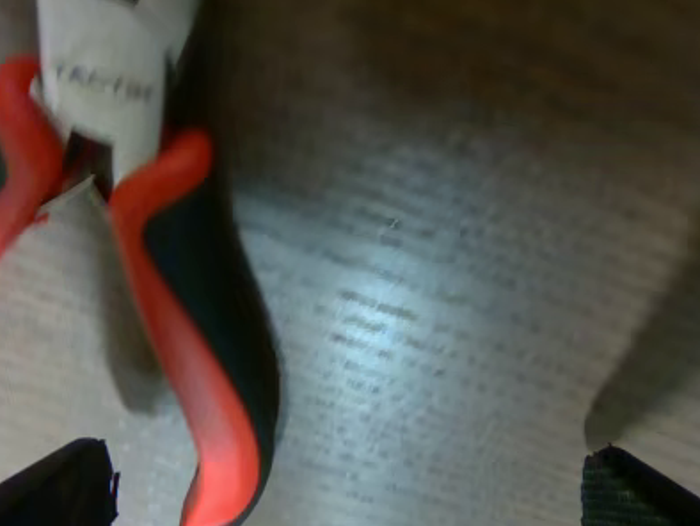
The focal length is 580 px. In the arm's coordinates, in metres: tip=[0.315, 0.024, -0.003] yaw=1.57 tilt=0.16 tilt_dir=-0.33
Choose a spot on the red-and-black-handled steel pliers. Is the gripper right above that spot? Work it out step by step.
Red-and-black-handled steel pliers: pixel (196, 322)
Where the gripper would land: (348, 427)
Offset right in the image ≈ -0.020 m
Offset up in the image ≈ 0.033 m
Image right, in the arm's axes = (cos(yaw), sin(yaw)) = (cos(1.57), sin(1.57)) = (0.001, 1.000)
Image up, in the arm's axes = (-sin(yaw), cos(yaw)) = (-1.000, 0.001)
Move = offset right × image right + offset up × image up = -0.020 × (0.001, 1.000) + 0.033 × (-1.000, 0.001) = (-0.033, -0.020) m
New position = tip + move = (0.315, 0.024) + (-0.033, -0.020) = (0.282, 0.004) m
Length of the move = √((-0.033)² + (-0.020)²) = 0.039 m
Lined up (within 0.02 m)? 0.039 ≥ 0.02, so no
